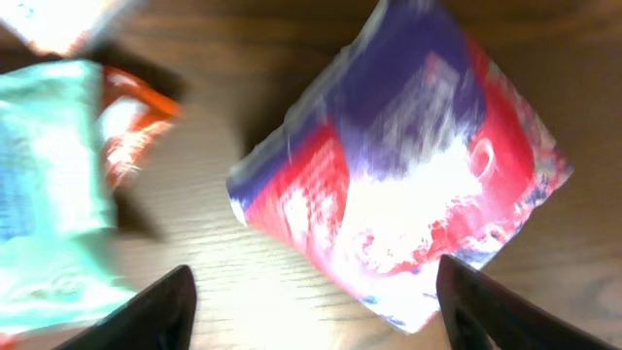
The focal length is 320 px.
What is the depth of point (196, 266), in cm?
19.9
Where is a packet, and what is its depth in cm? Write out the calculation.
Location: (404, 170)
Edge pixels: (316, 267), (495, 66)
Span in the image = √((495 − 316)² + (267 − 66)²) = 269 px
Real span ≈ 11.7 cm
Depth = focal length × real span ÷ span in the image = 320 × 11.7 ÷ 269 = 13.9 cm
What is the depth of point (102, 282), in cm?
14.9
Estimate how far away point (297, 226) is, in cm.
13.5
